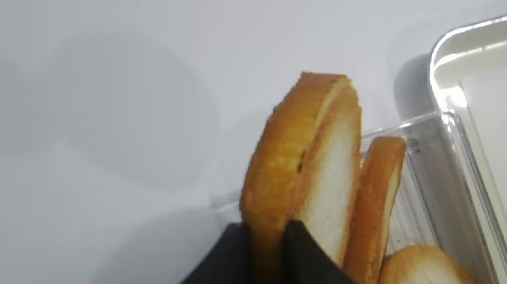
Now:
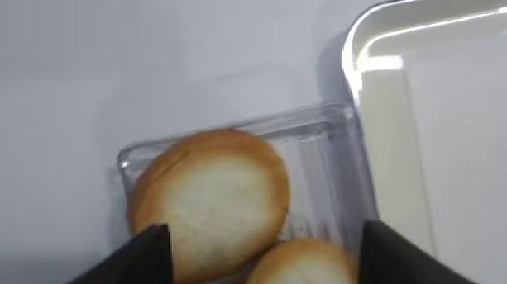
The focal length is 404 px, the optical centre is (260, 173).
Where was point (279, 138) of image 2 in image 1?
hidden
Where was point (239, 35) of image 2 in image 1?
[326, 68]
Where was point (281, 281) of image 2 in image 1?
out of view
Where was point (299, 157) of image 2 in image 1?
hidden
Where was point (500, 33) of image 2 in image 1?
out of view
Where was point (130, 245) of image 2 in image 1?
on the gripper
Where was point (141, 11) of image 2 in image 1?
[234, 51]
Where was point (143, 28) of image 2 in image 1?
[237, 65]
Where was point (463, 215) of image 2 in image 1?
out of view
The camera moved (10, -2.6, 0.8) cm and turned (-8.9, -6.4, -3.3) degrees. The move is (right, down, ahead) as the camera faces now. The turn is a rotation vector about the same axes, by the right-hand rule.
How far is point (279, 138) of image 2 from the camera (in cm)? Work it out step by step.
Match in image 1: hidden, so can't triangulate
Depth by eye ≈ 26.7 cm
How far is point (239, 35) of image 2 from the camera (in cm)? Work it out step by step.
Match in image 1: (326, 68)
Lens distortion: small
With the camera's turn undone = (326, 68) rotated by (8.9, 6.4, 3.3) degrees = (387, -1)
Parallax in x = 387 − 239 = 148 px
Pixels from centre = 387 − 260 = 127 px
Depth = (focal length × move right − pixels from centre × move ahead) ÷ parallax = (404 × 10 − 127 × 0.8) ÷ 148 = (4040 − 101.6) ÷ 148 = 3938.4 ÷ 148 = 26.6 cm
